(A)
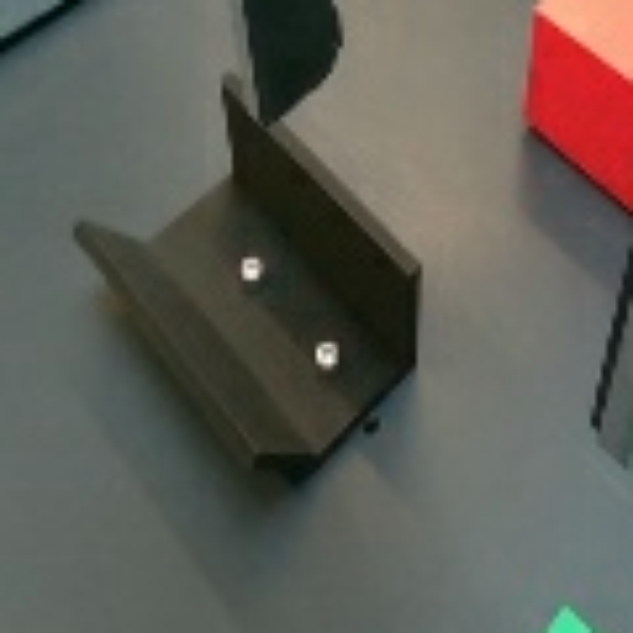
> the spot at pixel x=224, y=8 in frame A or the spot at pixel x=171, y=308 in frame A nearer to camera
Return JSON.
{"value": "spot at pixel x=171, y=308 in frame A"}
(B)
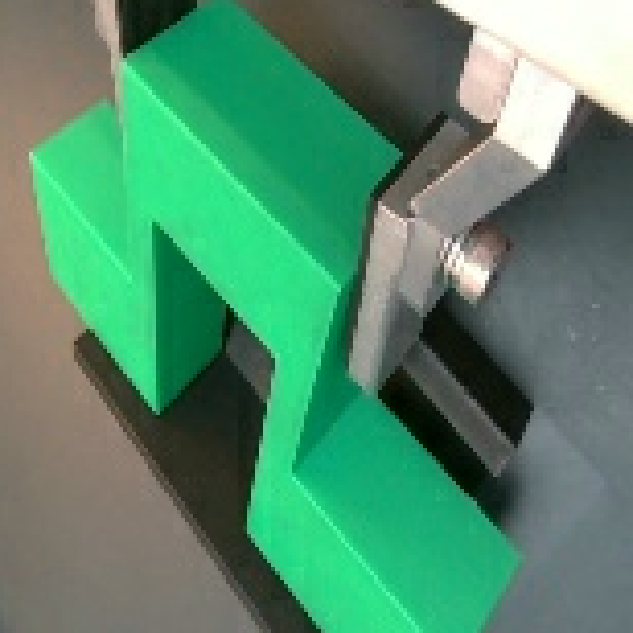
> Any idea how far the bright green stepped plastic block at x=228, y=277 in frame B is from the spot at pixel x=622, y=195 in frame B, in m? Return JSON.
{"value_m": 0.112}
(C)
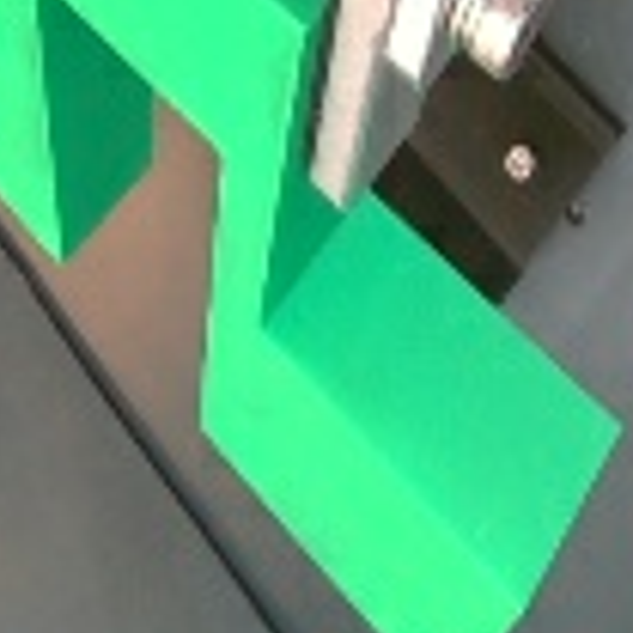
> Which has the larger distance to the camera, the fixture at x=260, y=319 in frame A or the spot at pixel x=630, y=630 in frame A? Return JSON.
{"value": "fixture at x=260, y=319 in frame A"}
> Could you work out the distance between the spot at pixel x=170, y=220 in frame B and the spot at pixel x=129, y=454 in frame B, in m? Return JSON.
{"value_m": 0.126}
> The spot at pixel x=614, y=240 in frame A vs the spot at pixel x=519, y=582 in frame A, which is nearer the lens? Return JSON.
{"value": "spot at pixel x=519, y=582 in frame A"}
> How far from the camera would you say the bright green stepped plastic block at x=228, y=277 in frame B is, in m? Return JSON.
{"value_m": 0.145}
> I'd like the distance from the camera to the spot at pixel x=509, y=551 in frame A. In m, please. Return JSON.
{"value_m": 0.309}
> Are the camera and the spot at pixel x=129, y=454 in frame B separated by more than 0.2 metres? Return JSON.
{"value": true}
